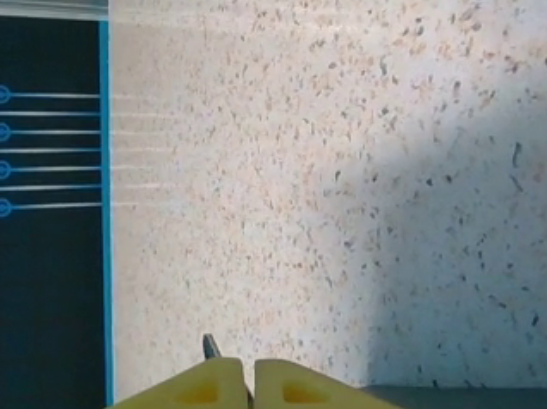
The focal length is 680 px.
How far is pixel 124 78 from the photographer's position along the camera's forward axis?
1.798 ft

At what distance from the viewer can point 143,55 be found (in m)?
0.490

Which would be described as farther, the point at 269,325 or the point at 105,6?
the point at 105,6

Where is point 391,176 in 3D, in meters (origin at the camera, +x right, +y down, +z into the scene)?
(0.038, -0.009, 0.219)

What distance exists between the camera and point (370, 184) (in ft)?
0.755

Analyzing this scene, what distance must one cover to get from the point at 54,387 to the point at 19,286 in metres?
0.106

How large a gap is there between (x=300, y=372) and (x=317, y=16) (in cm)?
19.4

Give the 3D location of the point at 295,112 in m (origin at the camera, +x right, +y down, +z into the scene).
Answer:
(0.009, -0.038, 0.278)

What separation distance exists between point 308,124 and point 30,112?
0.462 m

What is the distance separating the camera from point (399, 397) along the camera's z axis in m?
0.205

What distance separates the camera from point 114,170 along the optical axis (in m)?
0.589

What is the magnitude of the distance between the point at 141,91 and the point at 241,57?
0.629 feet

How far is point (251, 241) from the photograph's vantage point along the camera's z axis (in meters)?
0.321

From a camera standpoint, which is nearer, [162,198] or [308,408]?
[308,408]

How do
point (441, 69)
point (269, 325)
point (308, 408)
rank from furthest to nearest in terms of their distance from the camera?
point (269, 325) → point (441, 69) → point (308, 408)

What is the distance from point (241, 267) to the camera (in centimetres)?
33.3

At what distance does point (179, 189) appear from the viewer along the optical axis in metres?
0.419

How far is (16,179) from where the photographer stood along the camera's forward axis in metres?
0.646

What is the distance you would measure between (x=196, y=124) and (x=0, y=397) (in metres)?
0.410

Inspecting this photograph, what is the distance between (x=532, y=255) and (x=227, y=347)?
8.42 inches

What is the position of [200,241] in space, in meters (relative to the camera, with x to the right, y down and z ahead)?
(-0.042, 0.021, 0.388)

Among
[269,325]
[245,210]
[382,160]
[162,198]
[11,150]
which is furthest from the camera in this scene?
[11,150]

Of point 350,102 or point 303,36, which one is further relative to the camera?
point 303,36
